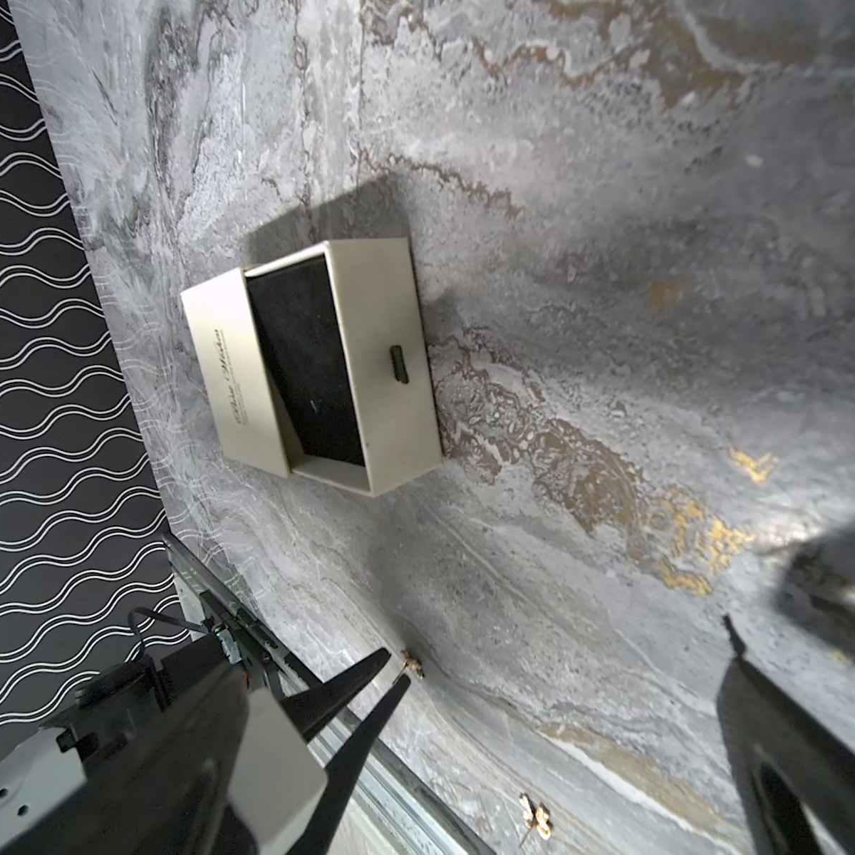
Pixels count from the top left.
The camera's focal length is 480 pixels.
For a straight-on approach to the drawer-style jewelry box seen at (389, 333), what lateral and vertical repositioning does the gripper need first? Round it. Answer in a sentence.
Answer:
Jog 3 centimeters left and 4 centimeters up.
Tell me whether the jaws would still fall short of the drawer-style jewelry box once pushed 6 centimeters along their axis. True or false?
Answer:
True.
